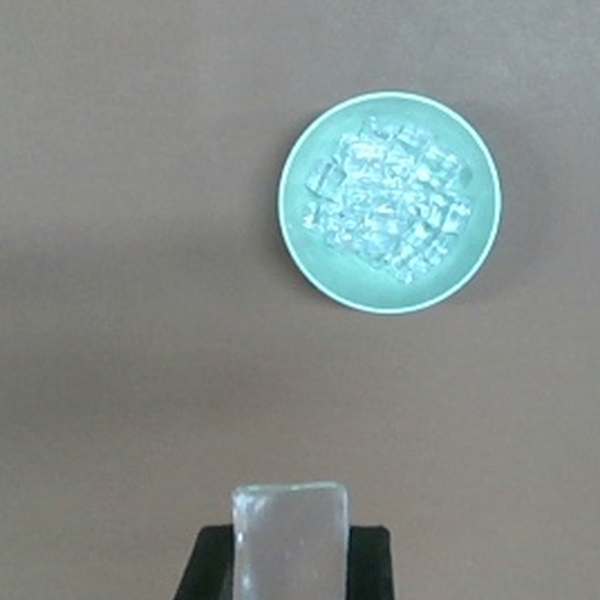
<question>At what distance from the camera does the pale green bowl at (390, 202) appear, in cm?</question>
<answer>Around 55.7 centimeters.</answer>
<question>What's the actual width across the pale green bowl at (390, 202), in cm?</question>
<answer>Around 13.8 centimeters.</answer>
